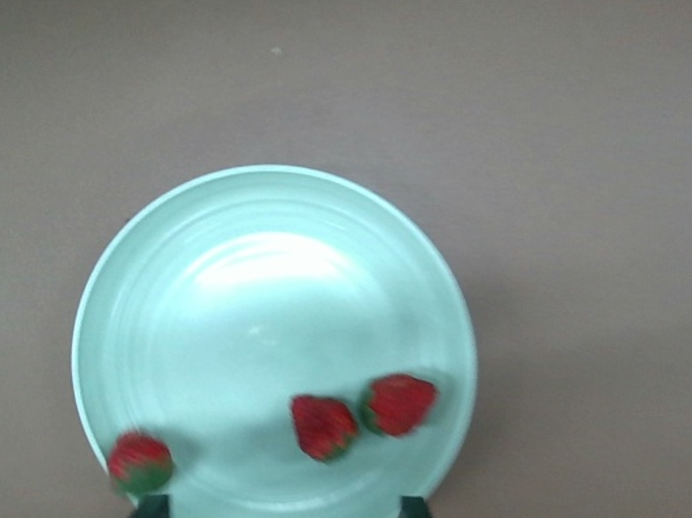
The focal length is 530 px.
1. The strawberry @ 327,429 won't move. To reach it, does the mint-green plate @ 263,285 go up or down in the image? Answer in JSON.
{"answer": "down"}
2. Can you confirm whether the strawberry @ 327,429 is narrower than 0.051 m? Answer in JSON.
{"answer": true}
